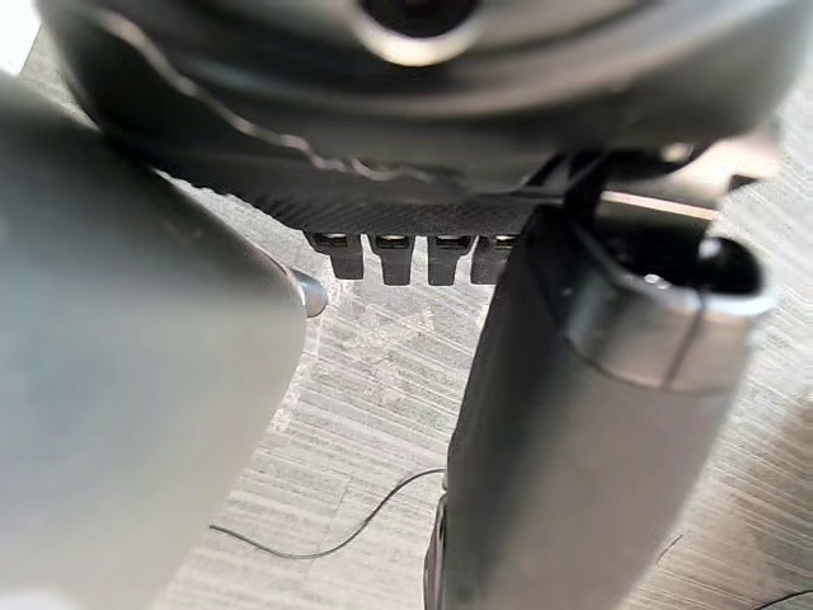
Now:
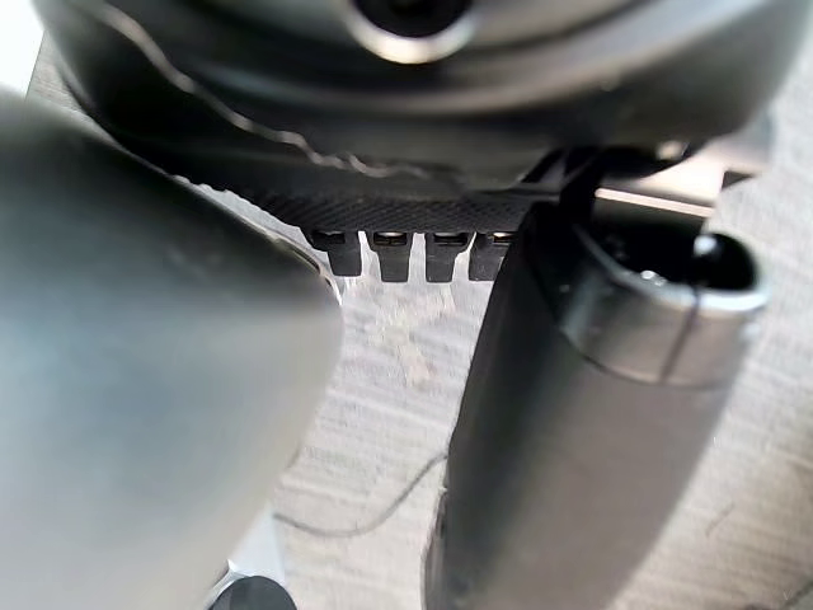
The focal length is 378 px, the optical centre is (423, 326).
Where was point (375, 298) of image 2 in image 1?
[356, 315]
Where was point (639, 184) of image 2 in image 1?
moved
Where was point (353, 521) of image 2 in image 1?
[316, 543]
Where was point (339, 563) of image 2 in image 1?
[298, 587]
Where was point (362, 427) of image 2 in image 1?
[333, 445]
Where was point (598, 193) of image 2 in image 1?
moved
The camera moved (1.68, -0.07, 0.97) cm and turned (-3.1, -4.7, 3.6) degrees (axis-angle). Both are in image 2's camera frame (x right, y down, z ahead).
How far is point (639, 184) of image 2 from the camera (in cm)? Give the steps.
In image 1: it moved, so can't triangulate
Estimated depth ≈ 4.8 cm
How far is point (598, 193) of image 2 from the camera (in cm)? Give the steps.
In image 1: it moved, so can't triangulate
Estimated depth ≈ 4.8 cm
